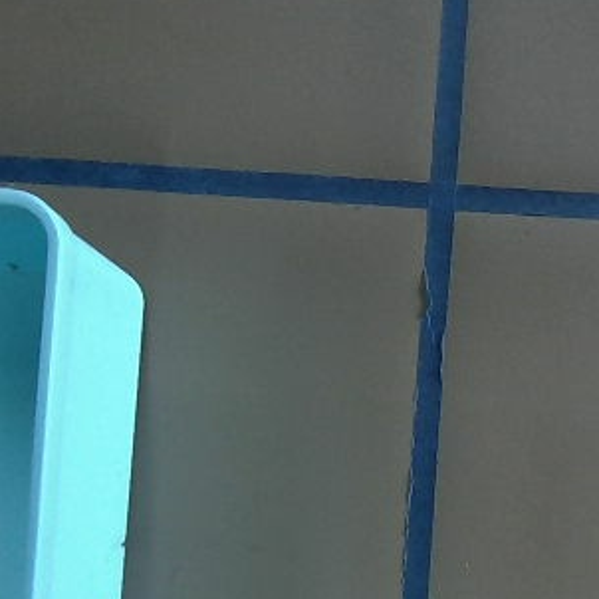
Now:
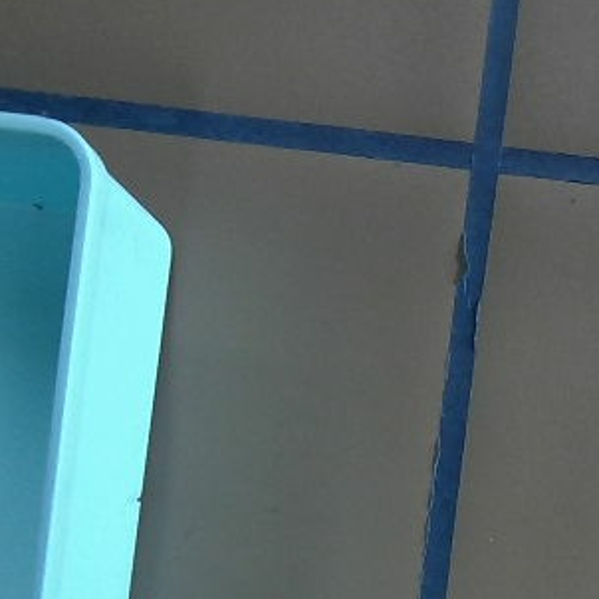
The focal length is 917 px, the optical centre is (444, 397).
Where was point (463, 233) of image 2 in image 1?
[424, 269]
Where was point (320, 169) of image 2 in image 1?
[283, 216]
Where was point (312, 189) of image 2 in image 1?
[276, 235]
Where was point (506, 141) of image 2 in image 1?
[461, 180]
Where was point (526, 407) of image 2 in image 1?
[494, 434]
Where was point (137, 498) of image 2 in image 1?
[121, 545]
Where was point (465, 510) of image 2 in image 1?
[440, 537]
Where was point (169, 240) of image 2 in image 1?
[141, 292]
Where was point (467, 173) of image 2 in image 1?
[424, 212]
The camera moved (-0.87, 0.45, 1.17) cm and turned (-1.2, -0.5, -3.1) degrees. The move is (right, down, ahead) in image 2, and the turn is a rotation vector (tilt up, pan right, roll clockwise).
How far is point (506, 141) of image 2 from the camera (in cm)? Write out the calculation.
In image 1: (461, 180)
Lens distortion: small
Corrected for the turn = (461, 180) rotated by (1.2, 0.5, 3.1) degrees = (481, 161)
Parallax in x = 481 − 506 = -25 px
Pixels from centre = 481 − 444 = 37 px
Depth = (focal length × move right − pixels from centre × move ahead) / parallax = (917 × (-0.87) − 37 × 1.17) / (-25) = (-797.79 − 43.29) / (-25) = -841.08 / (-25) = 33.6 cm
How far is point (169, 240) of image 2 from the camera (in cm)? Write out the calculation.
In image 1: (141, 292)
Lens distortion: small
Corrected for the turn = (141, 292) rotated by (1.2, 0.5, 3.1) degrees = (156, 257)
Parallax in y = 257 − 240 = 17 px
Pixels from centre = 257 − 397 = -140 px
Depth = (focal length × move down − pixels from centre × move ahead) / parallax = (917 × 0.45 − (-140) × 1.17) / 17 = (412.65 − (-163.8)) / 17 = 576.45 / 17 = 33.9 cm
